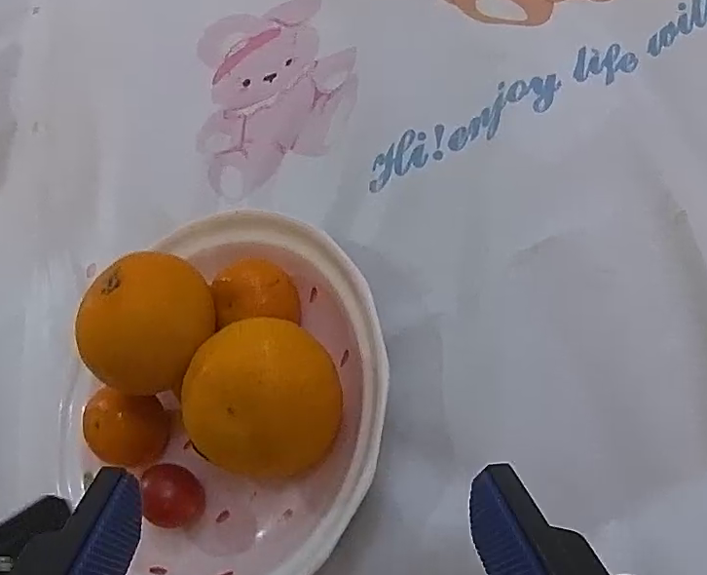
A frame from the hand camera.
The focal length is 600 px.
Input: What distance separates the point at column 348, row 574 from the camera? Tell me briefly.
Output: Maybe 21.3 cm.
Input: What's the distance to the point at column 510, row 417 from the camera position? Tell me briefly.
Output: About 20.3 cm from the camera.
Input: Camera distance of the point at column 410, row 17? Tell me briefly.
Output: Around 29.4 cm.
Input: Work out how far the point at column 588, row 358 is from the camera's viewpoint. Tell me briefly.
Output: Depth: 19.6 cm.
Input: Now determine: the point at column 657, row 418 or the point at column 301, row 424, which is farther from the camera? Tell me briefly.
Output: the point at column 301, row 424
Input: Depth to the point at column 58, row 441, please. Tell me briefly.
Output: Looks like 31.3 cm.
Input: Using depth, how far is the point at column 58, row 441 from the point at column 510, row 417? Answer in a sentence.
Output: That's roughly 25.7 cm.
